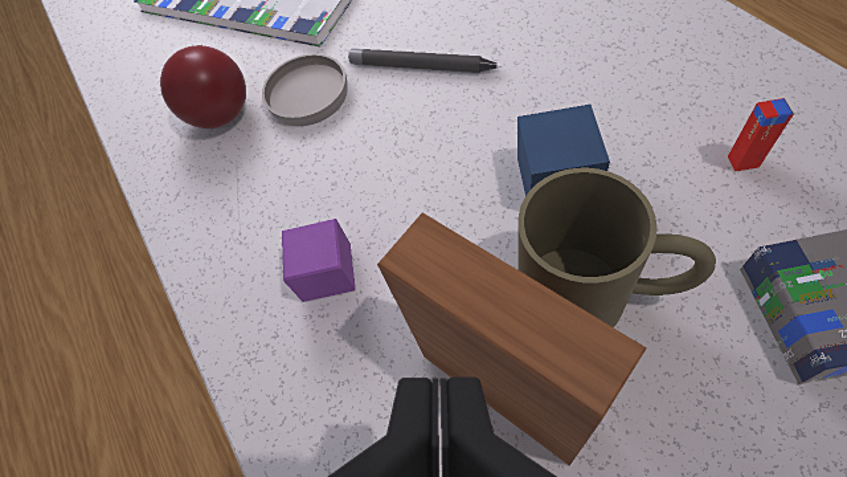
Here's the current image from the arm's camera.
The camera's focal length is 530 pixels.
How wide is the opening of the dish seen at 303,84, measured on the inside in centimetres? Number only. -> 7
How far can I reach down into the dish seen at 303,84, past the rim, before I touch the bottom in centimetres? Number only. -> 1
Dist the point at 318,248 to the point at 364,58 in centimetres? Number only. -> 20
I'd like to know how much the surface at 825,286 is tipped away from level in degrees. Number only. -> 0
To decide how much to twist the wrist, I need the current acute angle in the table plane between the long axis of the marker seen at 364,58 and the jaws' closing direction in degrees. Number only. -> 15
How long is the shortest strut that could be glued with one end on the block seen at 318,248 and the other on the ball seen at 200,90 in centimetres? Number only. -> 14
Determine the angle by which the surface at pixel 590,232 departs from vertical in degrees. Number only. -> 0
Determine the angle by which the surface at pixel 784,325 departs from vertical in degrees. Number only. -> 0
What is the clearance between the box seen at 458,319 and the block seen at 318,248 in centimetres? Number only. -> 7
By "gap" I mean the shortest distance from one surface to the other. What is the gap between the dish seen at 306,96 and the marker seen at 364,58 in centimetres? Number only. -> 1
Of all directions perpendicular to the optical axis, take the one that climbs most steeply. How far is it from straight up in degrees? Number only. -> 59
